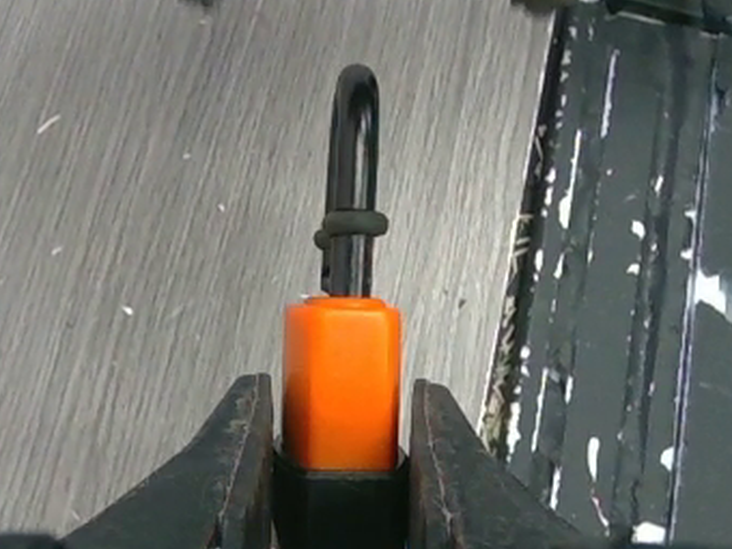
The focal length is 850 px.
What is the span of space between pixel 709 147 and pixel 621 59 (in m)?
0.050

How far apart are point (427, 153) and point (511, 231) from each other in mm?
43

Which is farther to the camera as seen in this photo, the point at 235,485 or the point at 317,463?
the point at 317,463

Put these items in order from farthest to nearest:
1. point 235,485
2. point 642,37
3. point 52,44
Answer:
point 642,37 > point 52,44 > point 235,485

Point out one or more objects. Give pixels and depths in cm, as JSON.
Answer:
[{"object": "small orange padlock", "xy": [343, 352], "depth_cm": 12.9}]

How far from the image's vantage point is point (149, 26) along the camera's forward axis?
32.2cm

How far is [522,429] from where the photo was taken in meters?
0.293

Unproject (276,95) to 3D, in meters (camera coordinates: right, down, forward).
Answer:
(-0.034, -0.067, 0.320)

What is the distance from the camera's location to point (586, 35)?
345mm

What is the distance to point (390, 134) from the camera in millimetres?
321

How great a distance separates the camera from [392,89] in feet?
1.072

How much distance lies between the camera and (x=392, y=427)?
0.429 feet

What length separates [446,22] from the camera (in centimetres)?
33.9

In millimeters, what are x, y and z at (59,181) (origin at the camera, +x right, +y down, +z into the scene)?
(-109, -33, 299)

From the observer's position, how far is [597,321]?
0.309 metres

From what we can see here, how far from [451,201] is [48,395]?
6.21 inches

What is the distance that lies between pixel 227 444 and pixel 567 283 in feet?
0.737
